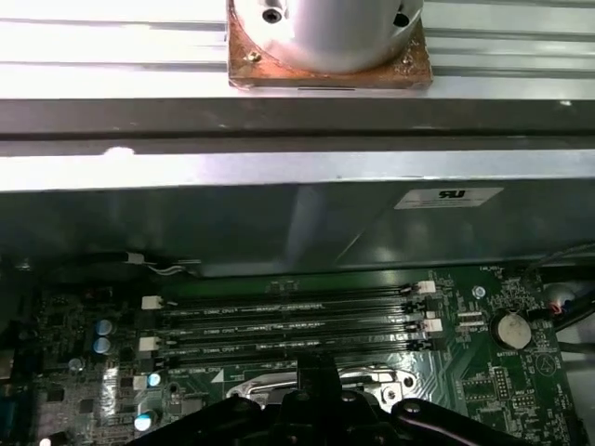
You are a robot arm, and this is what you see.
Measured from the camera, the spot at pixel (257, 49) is 27.7 cm away.
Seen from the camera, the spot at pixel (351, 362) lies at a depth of 20.1 cm.
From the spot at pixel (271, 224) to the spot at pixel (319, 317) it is 9.2 cm.
